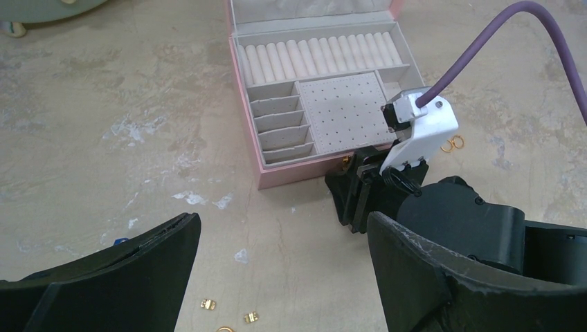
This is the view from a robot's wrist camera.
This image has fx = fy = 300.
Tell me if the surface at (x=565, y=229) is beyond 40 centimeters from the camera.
no
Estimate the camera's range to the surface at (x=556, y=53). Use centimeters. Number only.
56.0
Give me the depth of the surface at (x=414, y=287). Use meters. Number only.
0.091
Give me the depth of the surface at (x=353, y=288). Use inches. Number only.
14.4
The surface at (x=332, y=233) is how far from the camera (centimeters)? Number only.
38.2
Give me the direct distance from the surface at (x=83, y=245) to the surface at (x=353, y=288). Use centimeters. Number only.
31.6
